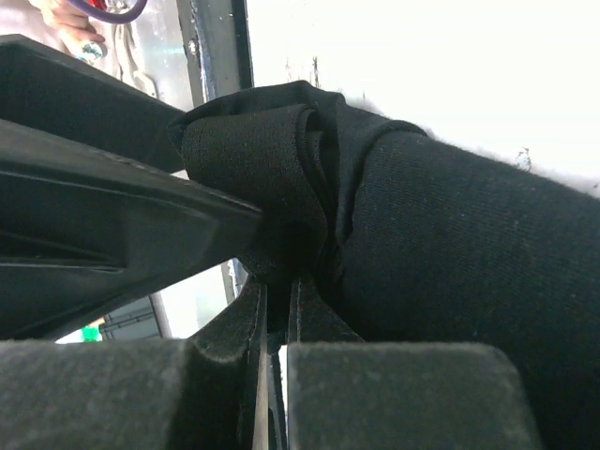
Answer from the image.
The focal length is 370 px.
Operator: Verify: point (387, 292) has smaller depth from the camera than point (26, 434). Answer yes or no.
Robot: no
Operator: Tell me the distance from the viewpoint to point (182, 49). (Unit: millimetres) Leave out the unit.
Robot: 310
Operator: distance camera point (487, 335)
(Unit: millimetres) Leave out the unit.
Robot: 72
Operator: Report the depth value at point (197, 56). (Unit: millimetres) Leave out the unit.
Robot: 263
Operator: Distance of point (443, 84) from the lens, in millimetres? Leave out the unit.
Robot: 83
